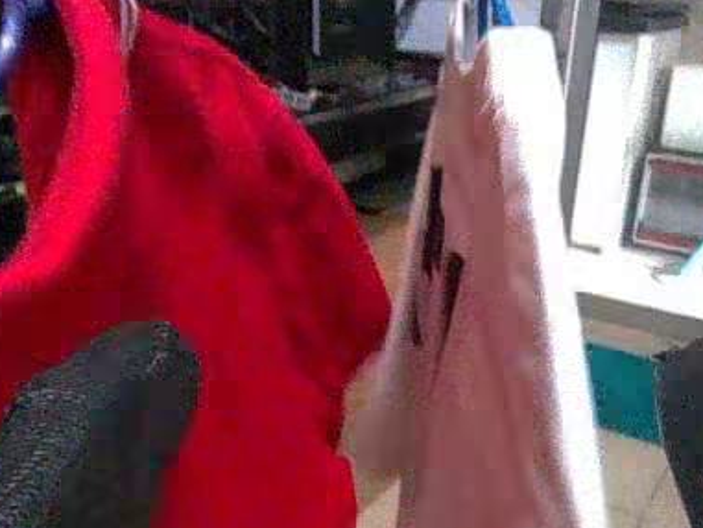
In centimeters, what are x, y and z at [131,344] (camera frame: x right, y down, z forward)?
(-2.6, 1.0, 9.1)

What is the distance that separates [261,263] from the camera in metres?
0.315

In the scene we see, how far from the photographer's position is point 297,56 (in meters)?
0.896

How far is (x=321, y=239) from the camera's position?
0.325 metres

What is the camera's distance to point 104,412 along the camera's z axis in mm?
74

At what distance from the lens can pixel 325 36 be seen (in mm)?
910

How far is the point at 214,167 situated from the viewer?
11.60 inches

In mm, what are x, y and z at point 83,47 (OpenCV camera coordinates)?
(-69, -55, 199)

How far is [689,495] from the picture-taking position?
0.088 meters

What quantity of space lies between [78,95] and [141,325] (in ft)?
0.385

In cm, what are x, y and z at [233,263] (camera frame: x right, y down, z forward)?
(-4.7, 0.0, 30.6)

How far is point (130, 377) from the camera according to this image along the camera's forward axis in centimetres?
8.3

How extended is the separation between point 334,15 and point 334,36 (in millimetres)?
23

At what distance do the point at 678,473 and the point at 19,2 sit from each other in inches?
8.00

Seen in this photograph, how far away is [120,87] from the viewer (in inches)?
7.80
